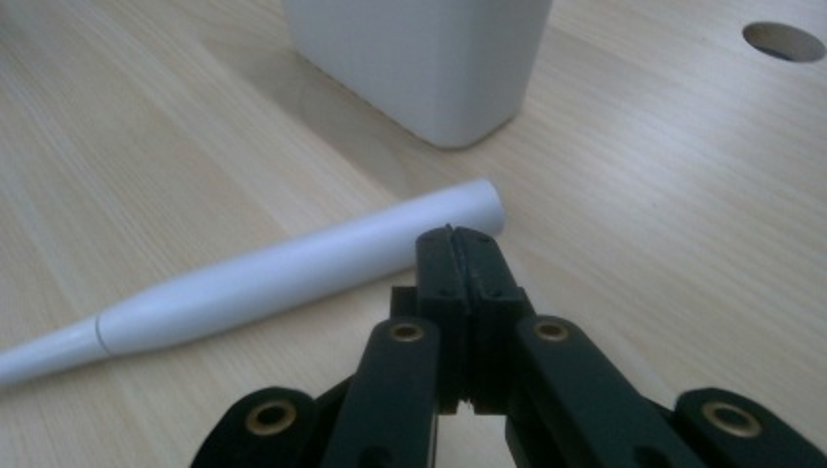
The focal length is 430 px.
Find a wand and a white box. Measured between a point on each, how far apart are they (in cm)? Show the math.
Wand: at (283, 272), depth ≈ 15.6 cm
White box: at (420, 59), depth ≈ 17.9 cm
Offset across the image ≈ 10.1 cm
Depth offset = 17.9 - 15.6 = 2.3 cm
Distance = sqrt(offset across the image^2 + depth offset^2) = sqrt(10.1^2 + 2.3^2) = 10.4 cm
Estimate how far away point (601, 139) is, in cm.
22.5
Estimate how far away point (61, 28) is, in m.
0.282
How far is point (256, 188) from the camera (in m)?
0.202
